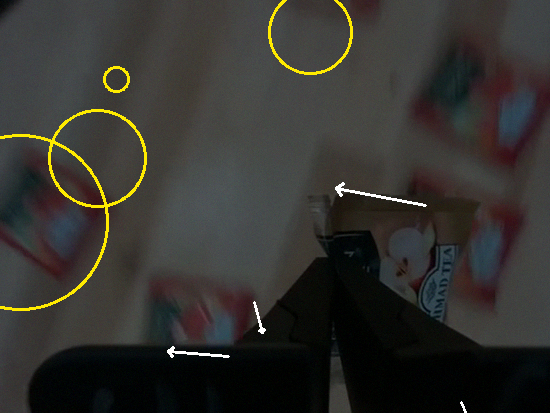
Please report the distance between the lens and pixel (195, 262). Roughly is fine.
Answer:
10 inches
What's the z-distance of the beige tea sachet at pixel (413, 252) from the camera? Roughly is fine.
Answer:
5 inches
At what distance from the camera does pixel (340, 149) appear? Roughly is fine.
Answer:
10 inches
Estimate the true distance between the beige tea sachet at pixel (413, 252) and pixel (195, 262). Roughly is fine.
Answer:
7 inches
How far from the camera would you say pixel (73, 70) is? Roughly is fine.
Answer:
11 inches
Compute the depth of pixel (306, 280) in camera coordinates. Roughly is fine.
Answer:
3 inches
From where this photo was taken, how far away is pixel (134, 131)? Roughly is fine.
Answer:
10 inches
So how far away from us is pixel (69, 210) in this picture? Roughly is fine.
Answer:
11 inches
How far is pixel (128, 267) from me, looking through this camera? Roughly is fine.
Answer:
10 inches
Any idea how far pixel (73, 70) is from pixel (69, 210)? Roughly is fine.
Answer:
4 inches
